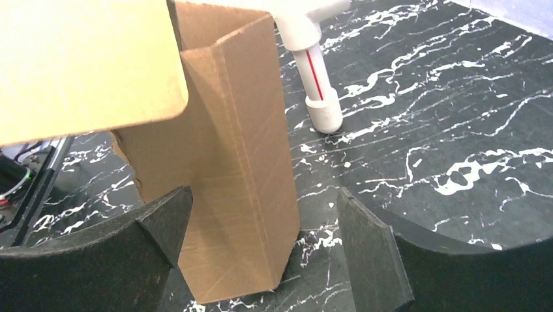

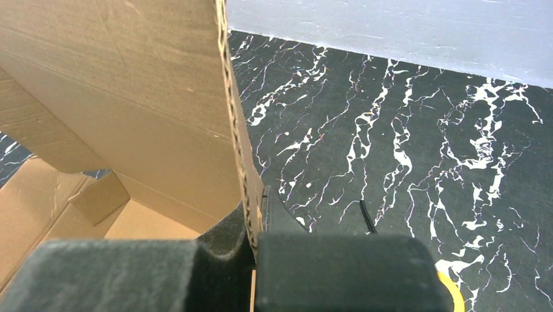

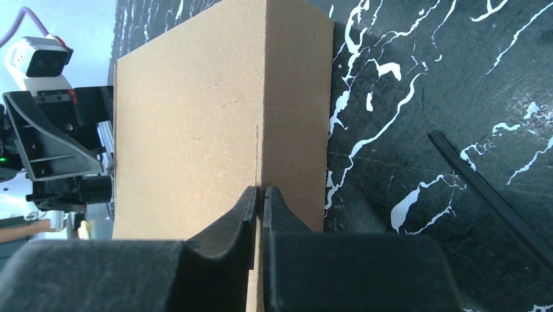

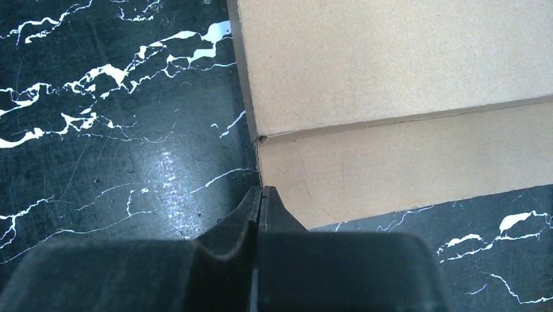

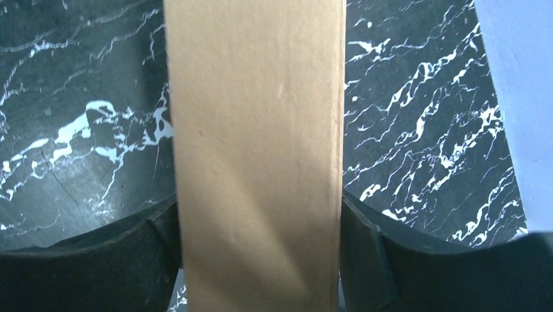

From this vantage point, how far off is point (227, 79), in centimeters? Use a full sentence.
From the viewpoint of this photo, point (227, 79) is 10.5 cm away.
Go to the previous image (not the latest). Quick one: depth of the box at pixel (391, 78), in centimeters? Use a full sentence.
Along the camera's viewing axis, the box at pixel (391, 78) is 18.4 cm out.
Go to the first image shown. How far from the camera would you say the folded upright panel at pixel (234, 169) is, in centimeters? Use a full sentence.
Seen from the camera, the folded upright panel at pixel (234, 169) lies at a depth of 14.9 cm.
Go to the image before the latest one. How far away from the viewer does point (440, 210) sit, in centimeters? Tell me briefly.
Point (440, 210) has a depth from the camera of 19.5 cm.
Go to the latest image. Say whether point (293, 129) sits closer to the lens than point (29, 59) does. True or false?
true
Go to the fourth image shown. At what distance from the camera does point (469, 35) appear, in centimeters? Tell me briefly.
Point (469, 35) appears at a camera distance of 19.1 cm.
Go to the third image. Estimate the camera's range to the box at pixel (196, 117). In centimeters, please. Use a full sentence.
Seen from the camera, the box at pixel (196, 117) lies at a depth of 19.8 cm.
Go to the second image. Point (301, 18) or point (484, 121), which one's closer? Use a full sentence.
Comparing point (484, 121) and point (301, 18), the smaller distance from the camera belongs to point (484, 121).
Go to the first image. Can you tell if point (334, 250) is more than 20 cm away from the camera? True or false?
true
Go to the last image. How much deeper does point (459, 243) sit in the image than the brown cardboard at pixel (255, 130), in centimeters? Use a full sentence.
Relative to the camera, point (459, 243) is deeper than the brown cardboard at pixel (255, 130) by 36.1 cm.
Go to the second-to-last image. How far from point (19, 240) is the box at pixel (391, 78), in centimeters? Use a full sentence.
The straight-line distance between the box at pixel (391, 78) and point (19, 240) is 24.7 cm.
